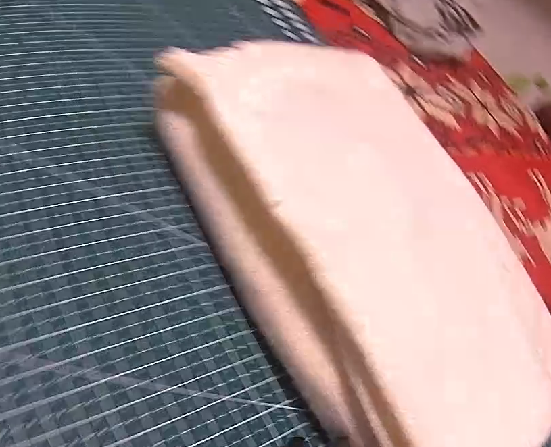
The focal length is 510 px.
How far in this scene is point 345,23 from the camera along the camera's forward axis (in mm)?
416

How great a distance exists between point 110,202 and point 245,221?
55mm

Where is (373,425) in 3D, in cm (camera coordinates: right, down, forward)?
(3.2, 6.6, 15.3)

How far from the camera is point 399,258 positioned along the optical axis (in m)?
0.188

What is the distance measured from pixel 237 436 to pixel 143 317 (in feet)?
0.168

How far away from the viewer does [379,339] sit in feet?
0.524

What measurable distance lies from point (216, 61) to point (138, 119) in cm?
4.7

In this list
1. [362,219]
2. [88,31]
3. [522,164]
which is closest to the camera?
[362,219]

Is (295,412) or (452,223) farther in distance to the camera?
(452,223)

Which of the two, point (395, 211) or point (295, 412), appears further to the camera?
point (395, 211)

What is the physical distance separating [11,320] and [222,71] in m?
0.126

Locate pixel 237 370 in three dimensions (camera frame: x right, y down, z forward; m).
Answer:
(-0.014, 0.051, 0.170)

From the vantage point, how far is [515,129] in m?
0.475

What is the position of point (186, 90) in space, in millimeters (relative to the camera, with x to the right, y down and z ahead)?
(-36, -54, 196)

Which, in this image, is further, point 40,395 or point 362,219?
point 362,219

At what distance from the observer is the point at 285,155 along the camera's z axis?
193 mm

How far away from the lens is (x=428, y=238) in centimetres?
20.6

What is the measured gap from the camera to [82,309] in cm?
15.7

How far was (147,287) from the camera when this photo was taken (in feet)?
0.571

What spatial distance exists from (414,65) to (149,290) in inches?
13.83

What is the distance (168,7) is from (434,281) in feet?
0.792

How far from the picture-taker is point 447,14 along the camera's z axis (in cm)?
45.9

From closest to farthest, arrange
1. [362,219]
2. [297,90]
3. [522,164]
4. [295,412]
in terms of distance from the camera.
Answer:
[295,412] < [362,219] < [297,90] < [522,164]
